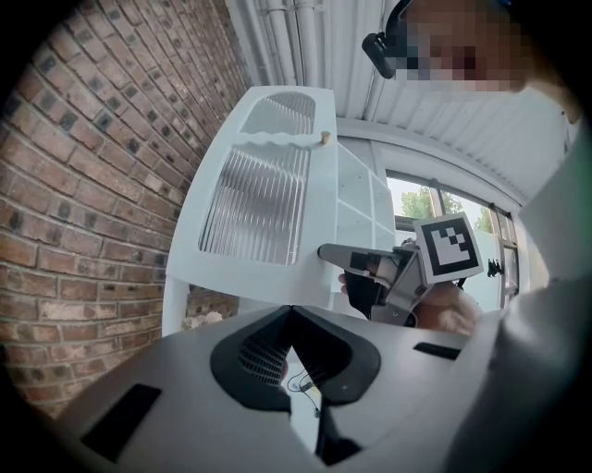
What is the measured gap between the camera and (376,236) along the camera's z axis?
0.764 metres

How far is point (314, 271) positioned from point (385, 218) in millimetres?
829

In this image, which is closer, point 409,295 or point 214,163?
point 409,295

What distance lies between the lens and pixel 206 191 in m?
0.245

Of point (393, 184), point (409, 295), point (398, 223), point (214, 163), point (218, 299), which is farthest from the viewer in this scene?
point (393, 184)

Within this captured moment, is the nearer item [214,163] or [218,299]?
[214,163]

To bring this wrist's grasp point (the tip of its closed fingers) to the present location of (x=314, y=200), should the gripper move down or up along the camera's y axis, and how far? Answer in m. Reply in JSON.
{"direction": "up", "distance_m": 0.111}

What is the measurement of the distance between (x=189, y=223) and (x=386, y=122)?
2.013 meters

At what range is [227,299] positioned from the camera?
820 millimetres

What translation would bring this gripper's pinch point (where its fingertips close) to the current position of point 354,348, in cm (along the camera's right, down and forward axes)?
(1.8, -0.3, -6.2)

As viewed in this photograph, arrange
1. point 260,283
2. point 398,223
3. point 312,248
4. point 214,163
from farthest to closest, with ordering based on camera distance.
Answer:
point 398,223, point 214,163, point 312,248, point 260,283

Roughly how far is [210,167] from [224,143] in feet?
0.245

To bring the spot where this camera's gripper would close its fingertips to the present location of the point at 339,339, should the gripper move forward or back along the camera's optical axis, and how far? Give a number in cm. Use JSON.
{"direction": "back", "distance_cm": 5.3}

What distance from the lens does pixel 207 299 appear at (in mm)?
636

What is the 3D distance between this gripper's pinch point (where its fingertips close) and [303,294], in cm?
9.5

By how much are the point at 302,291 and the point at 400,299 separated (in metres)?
0.129

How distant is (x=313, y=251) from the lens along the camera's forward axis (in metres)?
0.216

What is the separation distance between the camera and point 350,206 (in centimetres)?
53.9

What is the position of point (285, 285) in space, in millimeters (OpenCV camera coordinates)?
(-14, 72, 191)

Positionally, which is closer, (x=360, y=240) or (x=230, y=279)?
(x=230, y=279)

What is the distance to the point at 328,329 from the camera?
0.066 meters

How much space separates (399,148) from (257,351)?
1982 millimetres

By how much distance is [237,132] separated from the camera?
0.965ft

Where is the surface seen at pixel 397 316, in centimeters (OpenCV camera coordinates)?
(10.6, 8.6, 11.3)

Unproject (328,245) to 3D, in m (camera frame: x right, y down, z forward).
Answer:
(0.047, 0.015, 0.191)

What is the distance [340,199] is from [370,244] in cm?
36.6

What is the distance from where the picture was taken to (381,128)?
117.1 cm
